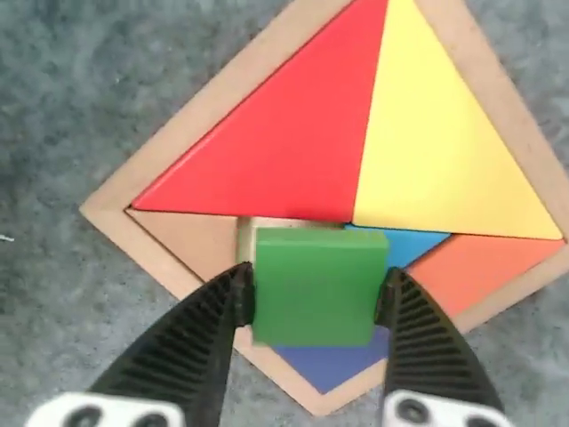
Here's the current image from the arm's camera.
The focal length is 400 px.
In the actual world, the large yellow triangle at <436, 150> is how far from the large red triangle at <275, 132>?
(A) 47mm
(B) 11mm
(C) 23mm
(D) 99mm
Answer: A
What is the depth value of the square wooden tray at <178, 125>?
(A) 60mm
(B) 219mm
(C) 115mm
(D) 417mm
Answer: C
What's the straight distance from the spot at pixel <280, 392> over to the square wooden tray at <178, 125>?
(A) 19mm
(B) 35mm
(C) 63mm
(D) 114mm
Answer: D
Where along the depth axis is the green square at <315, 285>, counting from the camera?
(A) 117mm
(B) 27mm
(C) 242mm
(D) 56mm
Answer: A
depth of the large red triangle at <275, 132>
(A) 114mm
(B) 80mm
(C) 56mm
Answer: A
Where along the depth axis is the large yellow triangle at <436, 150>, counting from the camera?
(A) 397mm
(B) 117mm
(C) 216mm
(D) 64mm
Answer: B
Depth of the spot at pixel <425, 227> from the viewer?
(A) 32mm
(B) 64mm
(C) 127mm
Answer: C
